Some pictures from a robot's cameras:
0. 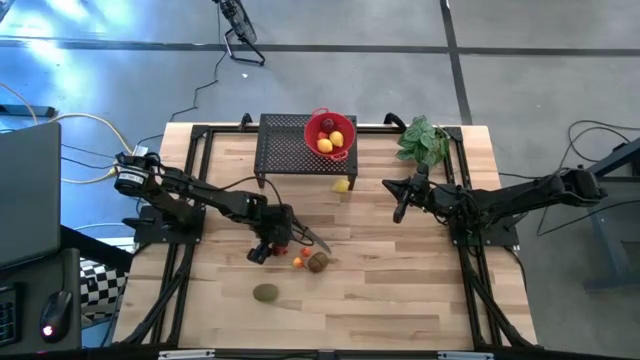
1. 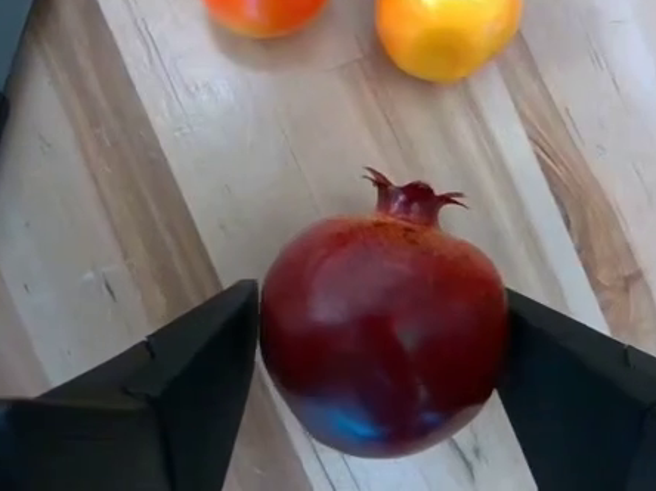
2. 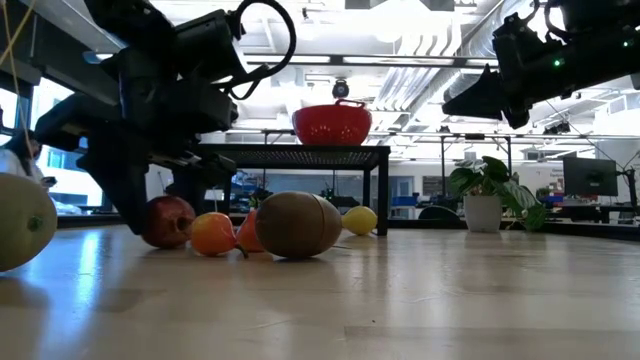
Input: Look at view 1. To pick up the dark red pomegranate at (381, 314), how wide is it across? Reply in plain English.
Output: Side to side, the width of the dark red pomegranate at (381, 314) is about 45 mm.
